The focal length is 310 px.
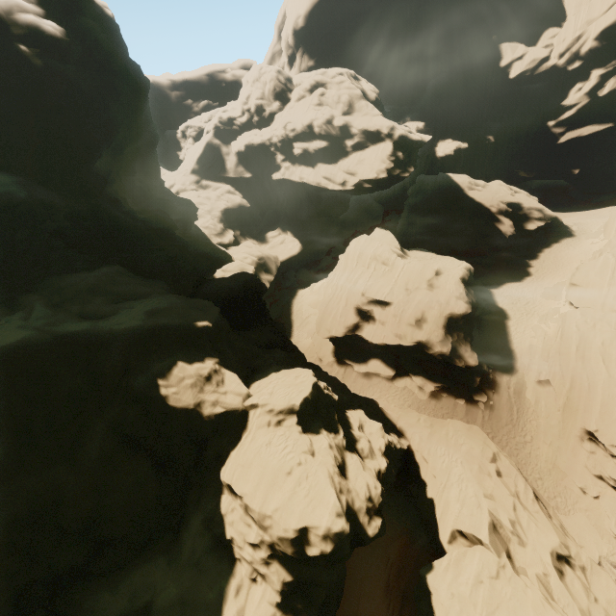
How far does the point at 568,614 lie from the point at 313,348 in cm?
2488

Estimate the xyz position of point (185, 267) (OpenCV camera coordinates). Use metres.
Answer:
(-10.67, -3.56, 26.78)

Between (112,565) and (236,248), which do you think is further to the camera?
(236,248)

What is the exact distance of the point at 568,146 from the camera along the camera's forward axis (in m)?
58.7

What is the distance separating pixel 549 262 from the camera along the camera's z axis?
131ft

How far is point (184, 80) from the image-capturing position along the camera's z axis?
7244 centimetres

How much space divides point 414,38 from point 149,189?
76269 millimetres

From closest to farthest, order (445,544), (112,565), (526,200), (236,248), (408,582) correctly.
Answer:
(112,565), (445,544), (408,582), (236,248), (526,200)

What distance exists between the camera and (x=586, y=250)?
129 ft

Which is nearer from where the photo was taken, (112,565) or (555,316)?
(112,565)

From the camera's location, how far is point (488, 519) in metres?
15.6

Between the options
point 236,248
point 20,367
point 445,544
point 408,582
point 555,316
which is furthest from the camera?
point 236,248

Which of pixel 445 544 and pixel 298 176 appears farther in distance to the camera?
pixel 298 176

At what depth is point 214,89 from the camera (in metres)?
76.5

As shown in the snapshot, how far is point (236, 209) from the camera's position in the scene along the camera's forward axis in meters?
48.8

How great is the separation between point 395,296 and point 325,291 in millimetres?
9718

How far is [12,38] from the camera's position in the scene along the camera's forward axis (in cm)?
2102

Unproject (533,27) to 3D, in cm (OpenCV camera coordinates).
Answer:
(4395, -5463, 5997)

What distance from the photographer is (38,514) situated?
1288 centimetres

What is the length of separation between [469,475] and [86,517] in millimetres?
19287

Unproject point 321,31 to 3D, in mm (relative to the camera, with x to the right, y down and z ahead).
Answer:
(3506, -69517, 77375)

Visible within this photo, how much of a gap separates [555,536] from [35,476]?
25.3 meters

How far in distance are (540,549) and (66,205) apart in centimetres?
3424
